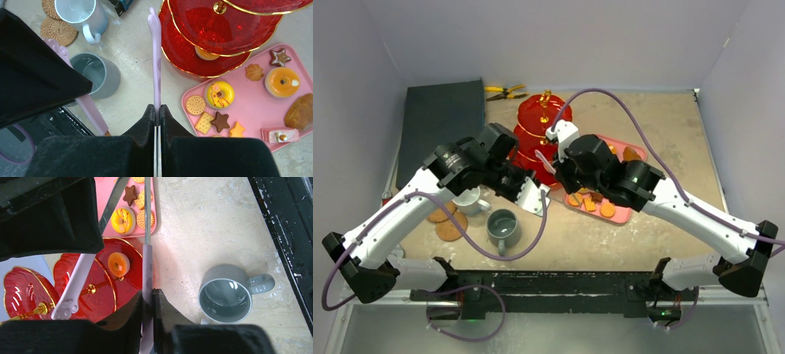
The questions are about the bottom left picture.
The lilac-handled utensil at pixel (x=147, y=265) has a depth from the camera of 13.4 cm.
